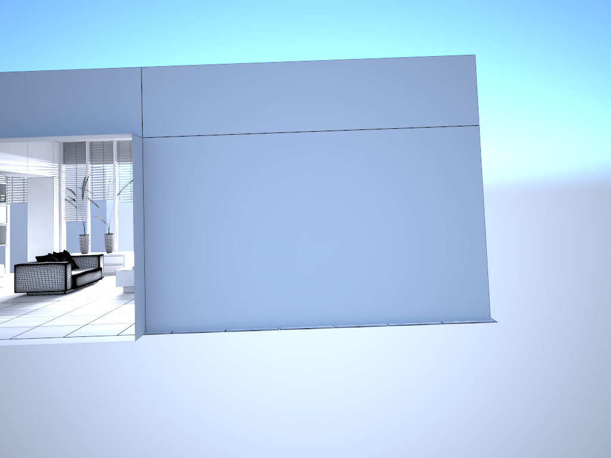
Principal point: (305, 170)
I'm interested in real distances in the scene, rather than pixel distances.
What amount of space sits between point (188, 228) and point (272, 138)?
1413 mm

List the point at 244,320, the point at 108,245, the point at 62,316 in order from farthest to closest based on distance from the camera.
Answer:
the point at 108,245
the point at 62,316
the point at 244,320

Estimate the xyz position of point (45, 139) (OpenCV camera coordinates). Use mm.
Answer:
(-2931, -353, 5931)

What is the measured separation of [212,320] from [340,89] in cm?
302

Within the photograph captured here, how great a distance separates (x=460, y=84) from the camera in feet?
20.0

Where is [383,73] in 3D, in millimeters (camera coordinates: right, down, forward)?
(914, -1130, 6127)

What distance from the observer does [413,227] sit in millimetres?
6007

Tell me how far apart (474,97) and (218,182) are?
3.12 meters

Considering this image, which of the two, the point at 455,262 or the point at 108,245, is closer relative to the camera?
the point at 455,262

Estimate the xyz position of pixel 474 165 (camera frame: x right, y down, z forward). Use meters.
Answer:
(1.95, -0.06, 6.05)

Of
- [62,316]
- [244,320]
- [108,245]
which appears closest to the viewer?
[244,320]

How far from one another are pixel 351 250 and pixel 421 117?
5.69 feet

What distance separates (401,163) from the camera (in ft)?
19.9

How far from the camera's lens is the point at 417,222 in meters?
6.01

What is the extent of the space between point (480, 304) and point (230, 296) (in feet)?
9.29

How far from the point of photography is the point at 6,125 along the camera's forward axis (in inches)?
241

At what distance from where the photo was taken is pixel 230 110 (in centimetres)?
611

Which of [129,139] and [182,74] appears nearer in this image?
[182,74]

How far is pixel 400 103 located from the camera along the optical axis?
240 inches

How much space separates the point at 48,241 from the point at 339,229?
8.63 meters

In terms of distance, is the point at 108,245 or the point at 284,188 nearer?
the point at 284,188

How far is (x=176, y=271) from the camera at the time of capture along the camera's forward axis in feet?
19.7

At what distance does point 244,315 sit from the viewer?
19.5 feet
